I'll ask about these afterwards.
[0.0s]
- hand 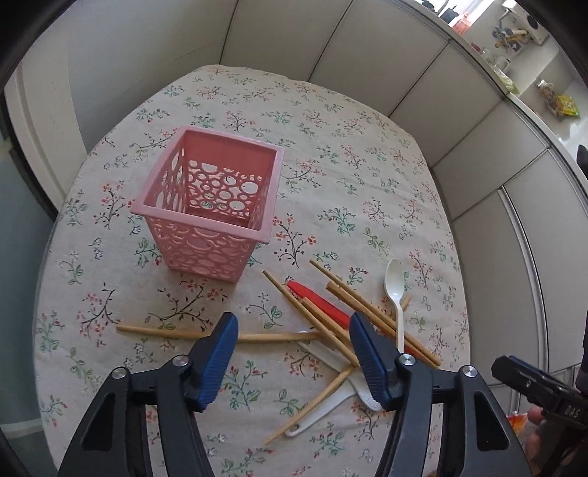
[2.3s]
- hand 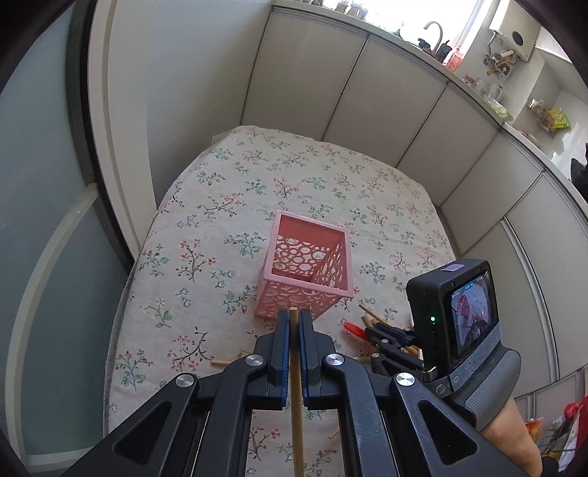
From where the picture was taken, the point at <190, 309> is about 23.0cm away.
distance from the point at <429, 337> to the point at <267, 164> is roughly 41.6cm
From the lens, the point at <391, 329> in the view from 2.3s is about 23.1cm away.
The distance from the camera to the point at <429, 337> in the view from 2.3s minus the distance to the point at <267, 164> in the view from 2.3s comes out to -30.7cm.
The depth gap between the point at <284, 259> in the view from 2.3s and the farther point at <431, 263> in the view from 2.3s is 14.2cm.
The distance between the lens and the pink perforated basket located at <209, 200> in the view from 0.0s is 19.3cm.
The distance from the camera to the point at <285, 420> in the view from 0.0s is 16.5cm.
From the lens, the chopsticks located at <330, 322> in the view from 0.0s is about 19.4cm away.
